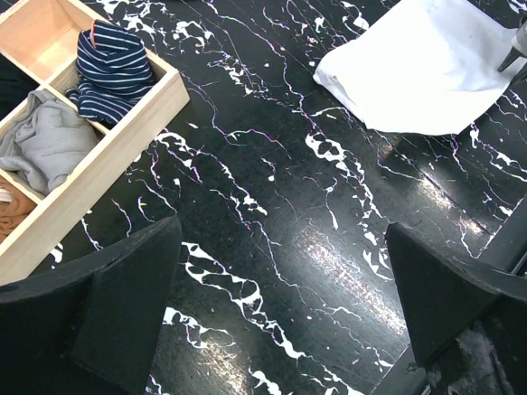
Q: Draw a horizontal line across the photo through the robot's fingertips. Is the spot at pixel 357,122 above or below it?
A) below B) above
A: B)
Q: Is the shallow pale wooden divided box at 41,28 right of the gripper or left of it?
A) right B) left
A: B)
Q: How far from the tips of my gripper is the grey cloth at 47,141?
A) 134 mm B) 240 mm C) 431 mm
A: B)
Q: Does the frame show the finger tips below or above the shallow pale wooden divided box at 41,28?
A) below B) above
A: A)
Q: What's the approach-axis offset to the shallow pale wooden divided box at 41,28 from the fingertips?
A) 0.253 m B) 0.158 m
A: A)
